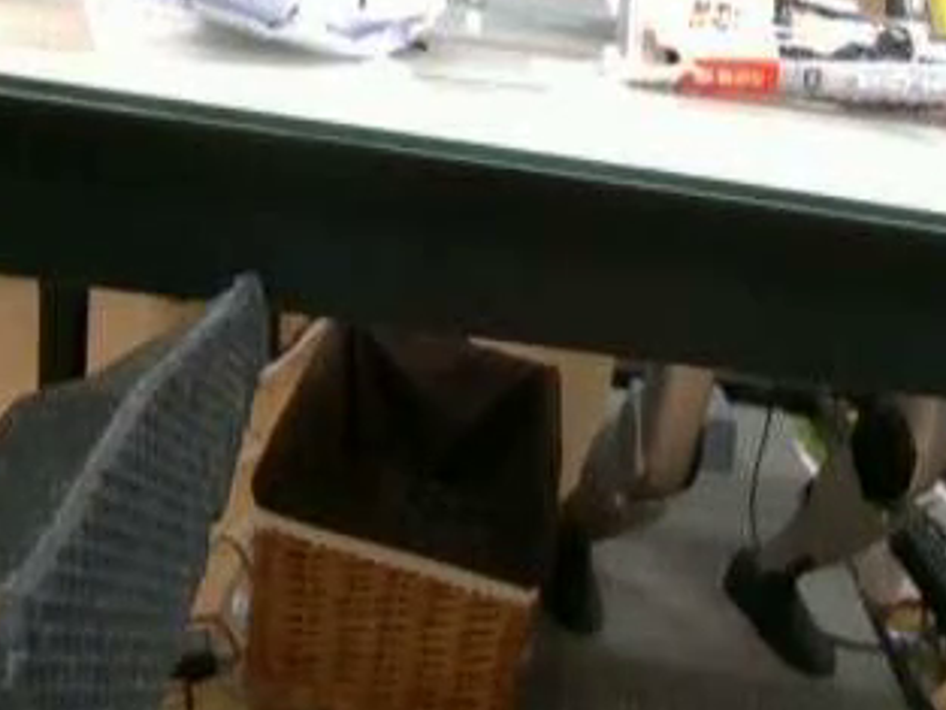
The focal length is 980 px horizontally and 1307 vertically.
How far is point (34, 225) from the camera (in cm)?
27.1
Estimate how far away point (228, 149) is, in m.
0.261
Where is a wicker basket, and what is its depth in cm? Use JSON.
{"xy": [382, 642], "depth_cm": 104.7}
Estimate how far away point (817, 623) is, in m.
1.375
